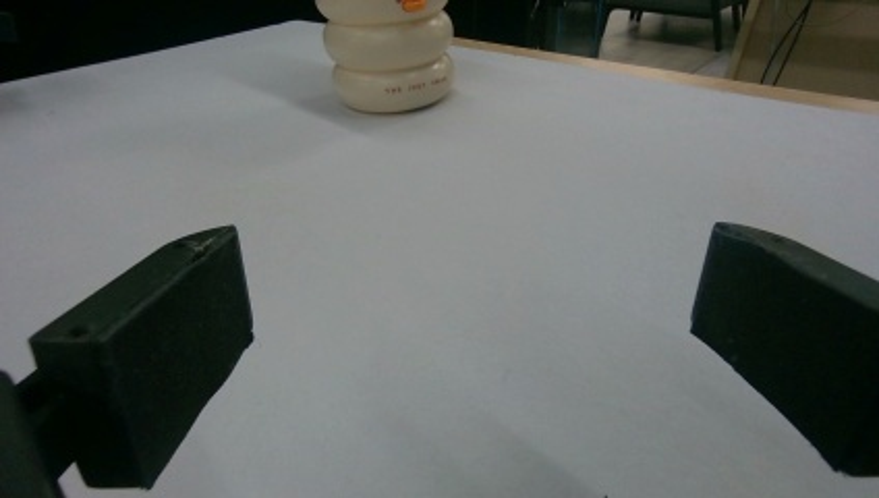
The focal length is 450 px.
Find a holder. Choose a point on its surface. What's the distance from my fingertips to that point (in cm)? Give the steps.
Where the fingertips would meet: at (474, 274), depth: about 11.2 cm
Holder: at (390, 63), depth: about 33.2 cm
Ahead = object depth - fingertip depth = 33.2 - 11.2 = 22.0 cm
Right of the fingertips: about -4.4 cm
Down from the fingertips: about -14.3 cm
Straight-line distance = sqrt(ahead^2 + right^2 + down^2) = sqrt(22.0^2 + (-4.4)^2 + (-14.3)^2) = 26.6 cm
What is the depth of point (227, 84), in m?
0.45
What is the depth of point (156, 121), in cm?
37.8
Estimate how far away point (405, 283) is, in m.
0.20
